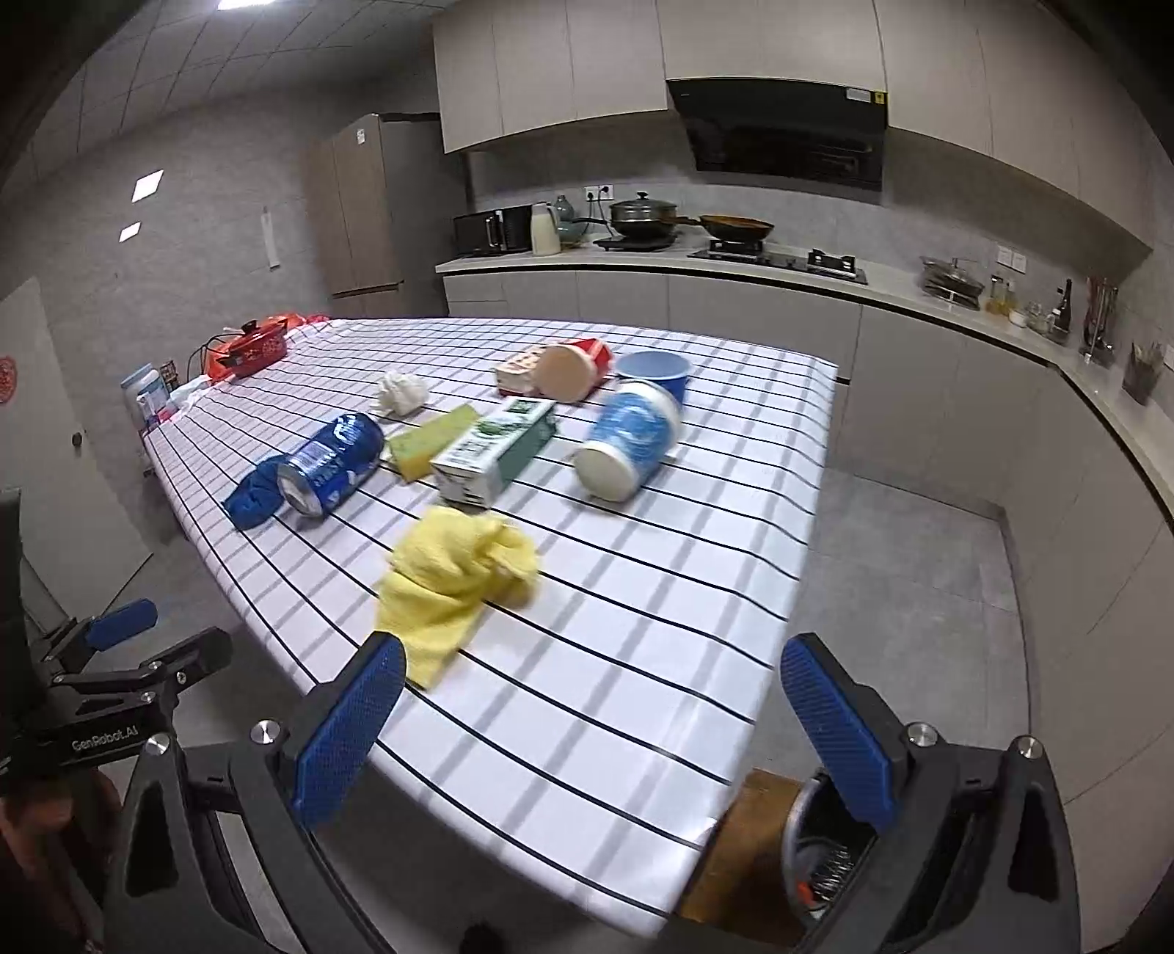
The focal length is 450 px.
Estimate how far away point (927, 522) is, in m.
1.443
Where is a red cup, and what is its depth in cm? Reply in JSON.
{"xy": [569, 369], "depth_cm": 47.1}
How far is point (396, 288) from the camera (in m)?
2.079
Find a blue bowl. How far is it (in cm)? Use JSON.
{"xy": [666, 369], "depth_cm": 44.6}
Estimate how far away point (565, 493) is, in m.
0.368
